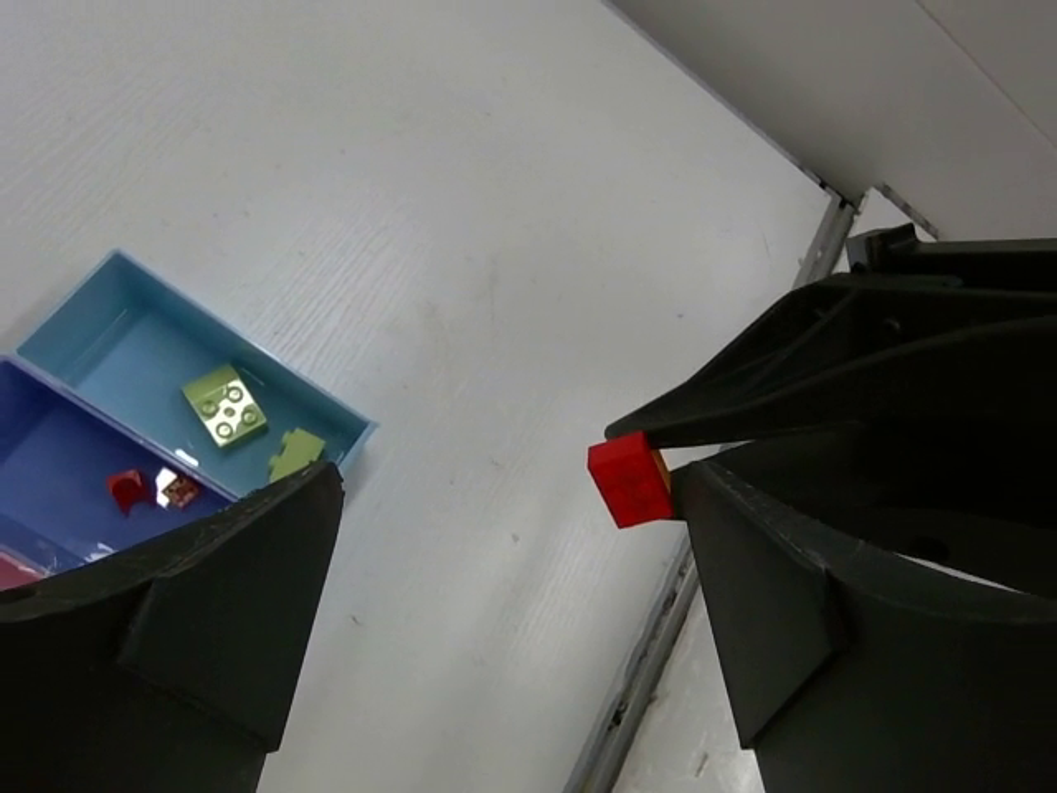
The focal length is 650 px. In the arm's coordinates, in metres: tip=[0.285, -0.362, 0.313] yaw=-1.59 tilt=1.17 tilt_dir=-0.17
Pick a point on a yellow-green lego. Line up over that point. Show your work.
Yellow-green lego: pixel (303, 446)
Going straight down, the gripper lands at: (369, 541)
Error right in the picture ≈ -0.047 m
Error up in the picture ≈ 0.053 m
Picture right, in the arm's axes = (cos(yaw), sin(yaw)) = (cos(-1.59), sin(-1.59)) = (-0.019, -1.000)
Picture up, in the arm's axes = (-sin(yaw), cos(yaw)) = (1.000, -0.019)
Move = error right × picture right + error up × picture up = -0.047 × (-0.019, -1.000) + 0.053 × (1.000, -0.019) = (0.054, 0.046) m
Goal = tip + move = (0.285, -0.362) + (0.054, 0.046) = (0.339, -0.316) m
Length of the move = √(0.054² + 0.046²) = 0.071 m
Lined up before moving (within 0.02 m)? 0.071 ≥ 0.02, so no
